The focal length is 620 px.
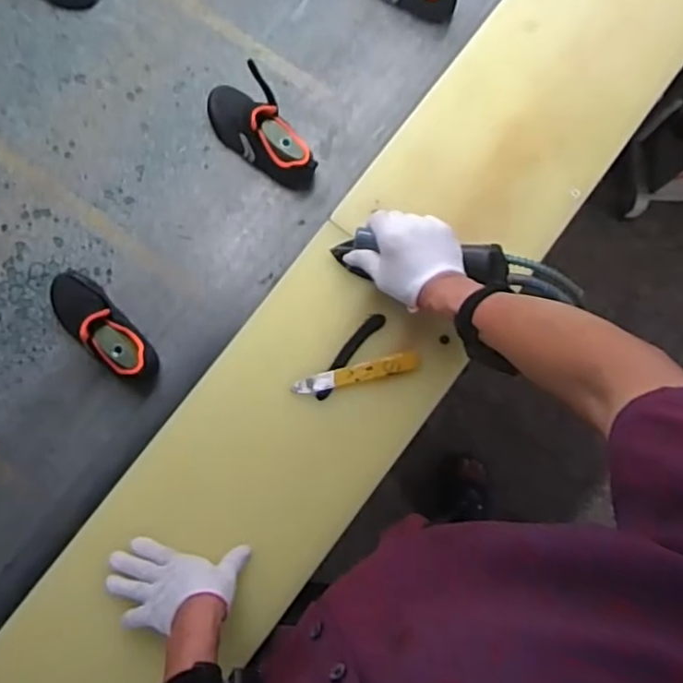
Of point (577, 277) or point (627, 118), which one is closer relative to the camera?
point (627, 118)

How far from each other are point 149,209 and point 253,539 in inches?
18.95

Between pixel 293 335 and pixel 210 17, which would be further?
pixel 210 17

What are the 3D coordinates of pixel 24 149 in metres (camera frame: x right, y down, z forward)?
(-0.465, -0.282, 0.904)

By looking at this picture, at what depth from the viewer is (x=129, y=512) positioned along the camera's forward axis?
80.2 centimetres

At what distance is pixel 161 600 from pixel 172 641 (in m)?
0.088

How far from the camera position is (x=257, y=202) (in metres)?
0.904

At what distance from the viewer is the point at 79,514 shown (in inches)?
33.65

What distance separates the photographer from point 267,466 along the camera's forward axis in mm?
806

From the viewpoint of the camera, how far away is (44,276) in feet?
2.885

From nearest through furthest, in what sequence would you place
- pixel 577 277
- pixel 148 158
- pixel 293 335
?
pixel 293 335 → pixel 148 158 → pixel 577 277

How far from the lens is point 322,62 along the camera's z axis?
944mm

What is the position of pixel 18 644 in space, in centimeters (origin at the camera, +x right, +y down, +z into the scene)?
(-40.1, 37.7, 77.5)

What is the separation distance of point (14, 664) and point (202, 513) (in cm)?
28.8

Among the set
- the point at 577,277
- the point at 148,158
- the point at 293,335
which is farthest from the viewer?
the point at 577,277

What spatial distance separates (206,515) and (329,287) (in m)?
0.336

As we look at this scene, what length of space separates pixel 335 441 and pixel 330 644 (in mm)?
385

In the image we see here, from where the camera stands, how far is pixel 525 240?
87.0 cm

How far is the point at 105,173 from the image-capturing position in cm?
90.1

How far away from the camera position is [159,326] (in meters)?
0.878

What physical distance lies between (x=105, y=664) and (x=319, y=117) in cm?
80.1

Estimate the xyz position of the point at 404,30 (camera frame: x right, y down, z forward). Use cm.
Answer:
(9.7, -47.8, 95.0)
